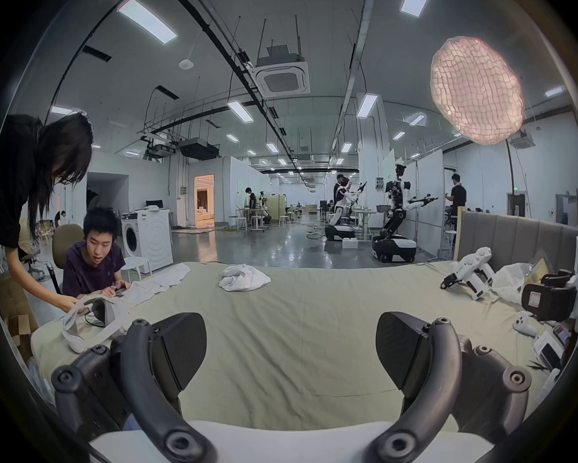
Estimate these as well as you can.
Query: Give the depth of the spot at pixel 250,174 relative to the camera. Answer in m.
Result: 7.401 m
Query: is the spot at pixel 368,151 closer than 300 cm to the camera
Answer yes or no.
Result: No
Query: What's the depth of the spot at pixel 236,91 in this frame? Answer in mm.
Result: 3952 mm
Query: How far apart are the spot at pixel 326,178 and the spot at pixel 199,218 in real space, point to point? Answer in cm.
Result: 557.4 cm
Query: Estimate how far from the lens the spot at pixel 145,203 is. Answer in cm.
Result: 527.4 cm
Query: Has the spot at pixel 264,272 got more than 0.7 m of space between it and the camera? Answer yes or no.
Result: Yes
